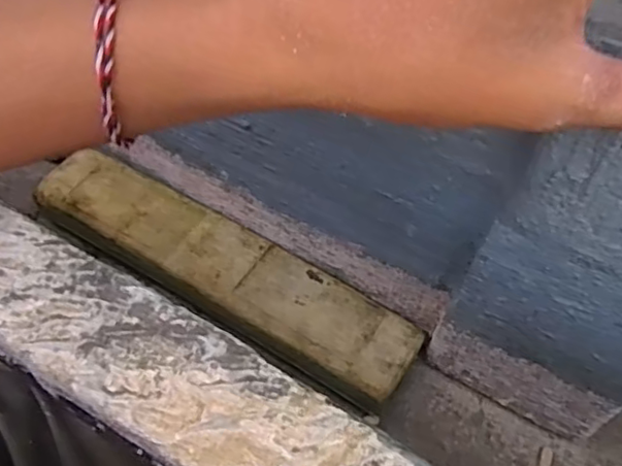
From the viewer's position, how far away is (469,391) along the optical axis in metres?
0.392

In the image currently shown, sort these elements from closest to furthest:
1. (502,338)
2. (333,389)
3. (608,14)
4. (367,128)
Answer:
(608,14) < (367,128) < (502,338) < (333,389)

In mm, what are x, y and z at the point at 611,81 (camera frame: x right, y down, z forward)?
(76, -38, 158)

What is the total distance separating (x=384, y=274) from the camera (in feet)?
1.218

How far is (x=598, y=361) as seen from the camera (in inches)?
11.73

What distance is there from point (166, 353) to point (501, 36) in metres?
0.116

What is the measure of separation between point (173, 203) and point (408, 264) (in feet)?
0.551

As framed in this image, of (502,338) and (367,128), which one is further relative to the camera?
(502,338)

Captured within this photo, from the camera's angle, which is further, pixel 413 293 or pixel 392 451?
pixel 413 293

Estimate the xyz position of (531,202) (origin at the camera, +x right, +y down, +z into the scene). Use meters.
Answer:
(0.088, -0.012, 0.246)

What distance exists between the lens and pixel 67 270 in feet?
0.591

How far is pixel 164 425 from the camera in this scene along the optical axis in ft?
0.509

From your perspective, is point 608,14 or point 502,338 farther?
point 502,338

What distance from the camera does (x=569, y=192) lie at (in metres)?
0.232

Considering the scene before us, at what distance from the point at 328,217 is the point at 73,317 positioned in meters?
0.207

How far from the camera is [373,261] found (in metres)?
0.368

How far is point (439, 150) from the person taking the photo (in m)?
0.272

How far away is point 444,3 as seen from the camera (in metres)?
0.141

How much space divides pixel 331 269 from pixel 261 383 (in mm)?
237

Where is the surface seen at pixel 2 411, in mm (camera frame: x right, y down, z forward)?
(-198, 115, 399)

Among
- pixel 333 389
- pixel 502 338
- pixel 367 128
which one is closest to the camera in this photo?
pixel 367 128

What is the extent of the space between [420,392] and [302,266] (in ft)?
0.355

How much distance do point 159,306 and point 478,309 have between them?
0.192 m
